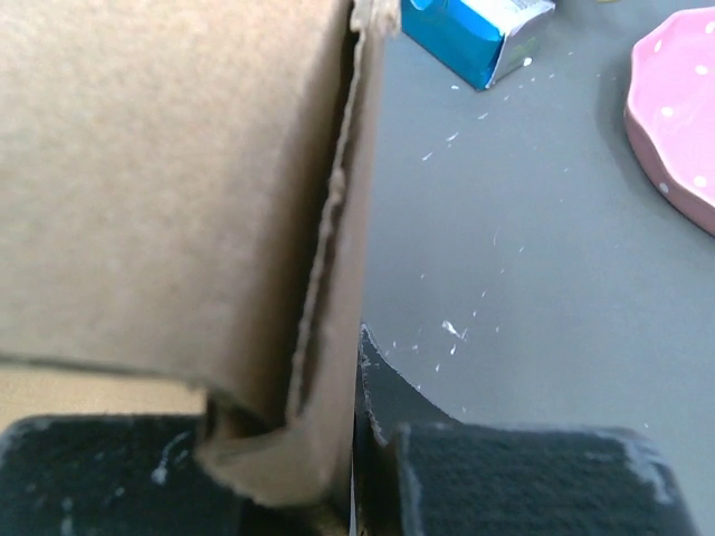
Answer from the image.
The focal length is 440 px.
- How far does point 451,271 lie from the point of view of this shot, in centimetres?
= 22.8
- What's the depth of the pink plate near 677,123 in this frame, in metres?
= 0.262
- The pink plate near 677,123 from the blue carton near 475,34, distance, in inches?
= 5.3
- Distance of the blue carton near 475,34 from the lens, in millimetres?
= 261
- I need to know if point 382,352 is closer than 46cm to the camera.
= Yes.
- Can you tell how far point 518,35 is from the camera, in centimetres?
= 25.8
